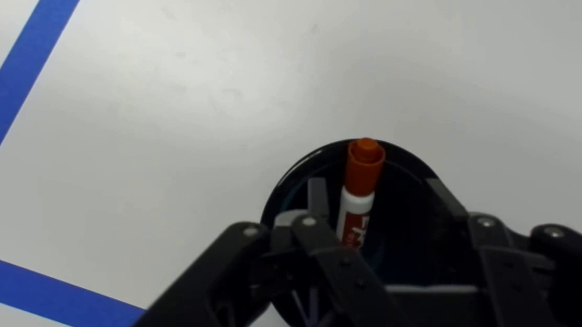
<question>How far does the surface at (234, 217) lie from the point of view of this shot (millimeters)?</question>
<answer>272</answer>
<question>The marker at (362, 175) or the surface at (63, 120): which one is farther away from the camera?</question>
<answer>surface at (63, 120)</answer>
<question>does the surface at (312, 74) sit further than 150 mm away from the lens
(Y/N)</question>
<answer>Y</answer>
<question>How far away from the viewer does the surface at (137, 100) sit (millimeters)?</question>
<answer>274</answer>
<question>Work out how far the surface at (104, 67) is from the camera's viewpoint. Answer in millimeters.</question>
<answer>274</answer>
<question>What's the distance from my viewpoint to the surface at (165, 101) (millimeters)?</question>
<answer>276</answer>
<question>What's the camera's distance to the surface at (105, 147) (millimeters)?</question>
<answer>268</answer>
